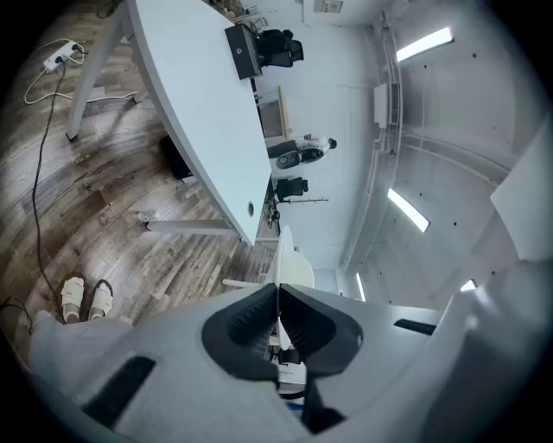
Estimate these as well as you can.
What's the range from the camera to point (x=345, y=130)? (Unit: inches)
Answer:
Depth: 103.6 inches.
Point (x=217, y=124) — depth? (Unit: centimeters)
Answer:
Maybe 28.6 centimeters.
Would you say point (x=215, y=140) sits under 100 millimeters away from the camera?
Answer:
No
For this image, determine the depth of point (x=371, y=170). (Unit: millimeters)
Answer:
Roughly 2788 millimeters.
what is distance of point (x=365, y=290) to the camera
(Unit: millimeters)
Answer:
Looks like 4164 millimeters.
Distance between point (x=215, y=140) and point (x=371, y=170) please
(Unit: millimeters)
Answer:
Around 3733 millimeters.
